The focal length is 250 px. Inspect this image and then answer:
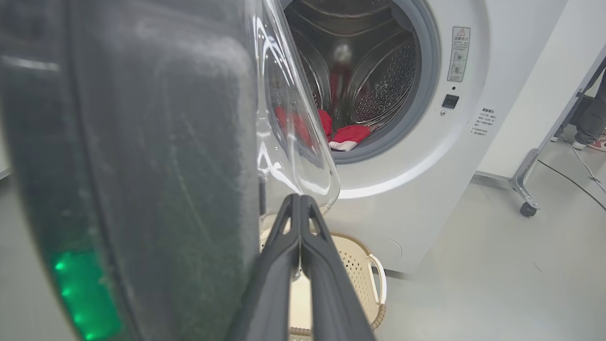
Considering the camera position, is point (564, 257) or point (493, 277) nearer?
point (493, 277)

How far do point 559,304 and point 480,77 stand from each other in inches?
28.67

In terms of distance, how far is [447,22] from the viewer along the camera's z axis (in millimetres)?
367

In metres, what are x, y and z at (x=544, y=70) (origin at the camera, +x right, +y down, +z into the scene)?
(0.853, -0.355, 0.848)

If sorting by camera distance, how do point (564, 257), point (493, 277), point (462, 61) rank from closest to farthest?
point (462, 61)
point (493, 277)
point (564, 257)

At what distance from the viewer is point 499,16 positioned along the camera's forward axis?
336 millimetres

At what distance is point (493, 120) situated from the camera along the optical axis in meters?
0.408

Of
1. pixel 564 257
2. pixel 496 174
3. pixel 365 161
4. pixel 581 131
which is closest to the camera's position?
pixel 365 161

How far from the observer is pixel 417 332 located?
21.36 inches

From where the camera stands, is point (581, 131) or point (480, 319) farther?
point (581, 131)

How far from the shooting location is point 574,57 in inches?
31.68

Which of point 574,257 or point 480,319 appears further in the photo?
point 574,257

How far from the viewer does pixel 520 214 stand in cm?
100.8

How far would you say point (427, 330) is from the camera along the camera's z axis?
1.796ft

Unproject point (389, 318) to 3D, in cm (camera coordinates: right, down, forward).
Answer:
(20.0, 34.2, 56.2)

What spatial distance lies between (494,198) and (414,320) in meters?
0.821

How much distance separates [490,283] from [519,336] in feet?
0.491

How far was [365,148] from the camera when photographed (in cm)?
49.0

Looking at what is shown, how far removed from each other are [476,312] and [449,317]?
85 mm

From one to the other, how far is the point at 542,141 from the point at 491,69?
923mm

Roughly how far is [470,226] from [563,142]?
6.058 feet

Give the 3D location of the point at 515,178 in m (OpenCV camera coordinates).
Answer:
(0.948, 0.035, 1.085)

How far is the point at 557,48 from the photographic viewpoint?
0.803 meters
